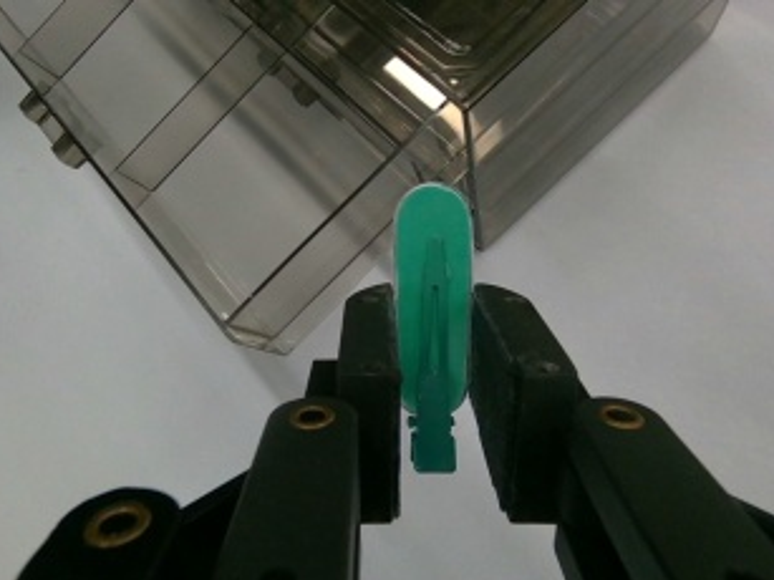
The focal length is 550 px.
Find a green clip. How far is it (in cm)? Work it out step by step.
Location: (432, 220)
Opposite edges: (433, 185), (433, 470)
Apparent size = 470 - 185 = 285 px
True size ≈ 4.8 cm
Depth = focal length × true size / apparent size = 550 × 4.8 / 285 = 9.3 cm
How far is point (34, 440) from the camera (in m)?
0.25
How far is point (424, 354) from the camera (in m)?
0.09
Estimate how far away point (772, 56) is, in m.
0.22
